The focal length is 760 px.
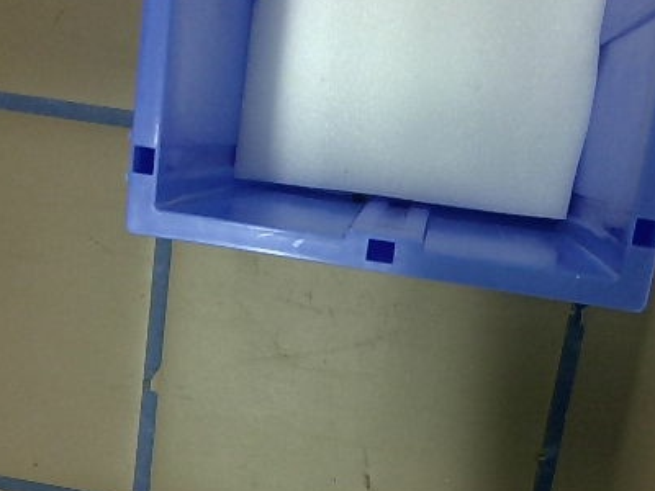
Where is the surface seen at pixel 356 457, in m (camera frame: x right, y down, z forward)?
(0.017, 0.127, 0.447)

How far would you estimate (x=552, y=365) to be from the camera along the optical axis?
42.2cm

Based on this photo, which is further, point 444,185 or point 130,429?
point 130,429

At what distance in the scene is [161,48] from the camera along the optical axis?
0.291 meters

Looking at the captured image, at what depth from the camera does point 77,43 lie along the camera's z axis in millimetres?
436

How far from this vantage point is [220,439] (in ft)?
1.500

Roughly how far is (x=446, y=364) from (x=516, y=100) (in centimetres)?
15.3

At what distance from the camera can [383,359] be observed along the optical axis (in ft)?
1.429

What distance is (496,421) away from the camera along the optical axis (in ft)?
1.415

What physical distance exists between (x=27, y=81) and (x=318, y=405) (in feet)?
0.819

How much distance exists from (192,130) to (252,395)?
0.185 metres

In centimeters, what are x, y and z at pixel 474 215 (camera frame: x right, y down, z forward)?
(7.6, -1.6, 39.2)

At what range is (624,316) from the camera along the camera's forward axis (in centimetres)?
41.3

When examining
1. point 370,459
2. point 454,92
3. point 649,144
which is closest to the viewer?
point 649,144

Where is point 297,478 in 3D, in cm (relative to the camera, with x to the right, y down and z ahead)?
(-1.8, 14.2, 45.4)

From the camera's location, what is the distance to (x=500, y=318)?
42.3 cm

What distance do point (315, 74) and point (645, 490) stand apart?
0.299 meters

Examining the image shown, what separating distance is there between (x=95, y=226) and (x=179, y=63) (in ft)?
0.577

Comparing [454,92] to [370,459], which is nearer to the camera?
[454,92]

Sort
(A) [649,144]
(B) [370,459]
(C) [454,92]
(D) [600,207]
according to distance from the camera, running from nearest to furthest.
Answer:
(A) [649,144] < (D) [600,207] < (C) [454,92] < (B) [370,459]

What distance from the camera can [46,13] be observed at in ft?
1.431

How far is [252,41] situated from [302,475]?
251 mm

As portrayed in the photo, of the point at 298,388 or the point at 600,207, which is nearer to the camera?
the point at 600,207
